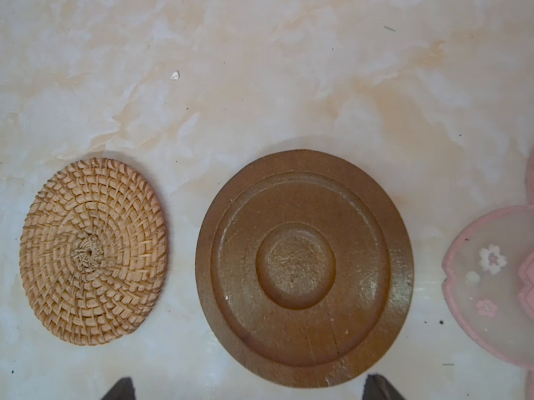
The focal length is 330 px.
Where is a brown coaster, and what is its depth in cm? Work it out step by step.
Position in the image: (305, 272)
Edge pixels: (196, 268), (413, 268)
Size in pixels = 413 − 196 = 217 px
Physical size ≈ 10.7 cm
Depth = focal length × physical size ÷ size in pixels = 330 × 10.7 ÷ 217 = 16.3 cm
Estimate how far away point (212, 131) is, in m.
0.198
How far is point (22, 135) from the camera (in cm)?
23.6
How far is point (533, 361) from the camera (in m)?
0.144
